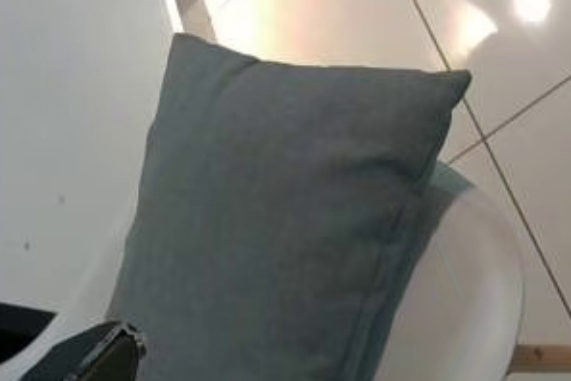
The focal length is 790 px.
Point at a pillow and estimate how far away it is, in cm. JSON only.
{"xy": [272, 253], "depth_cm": 52.3}
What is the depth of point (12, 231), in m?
0.887
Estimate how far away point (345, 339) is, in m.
0.537
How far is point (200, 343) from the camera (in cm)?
54.5
